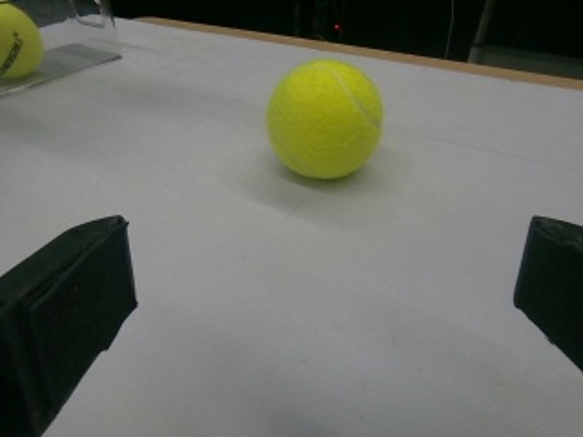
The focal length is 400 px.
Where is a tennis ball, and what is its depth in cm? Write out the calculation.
Position in the image: (325, 106)
Opposite edges: (324, 60), (324, 177)
Size in pixels = 177 − 60 = 117 px
Physical size ≈ 6.1 cm
Depth = focal length × physical size ÷ size in pixels = 400 × 6.1 ÷ 117 = 20.9 cm
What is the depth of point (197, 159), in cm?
26.1
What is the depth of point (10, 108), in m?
0.33
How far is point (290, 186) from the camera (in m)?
0.24
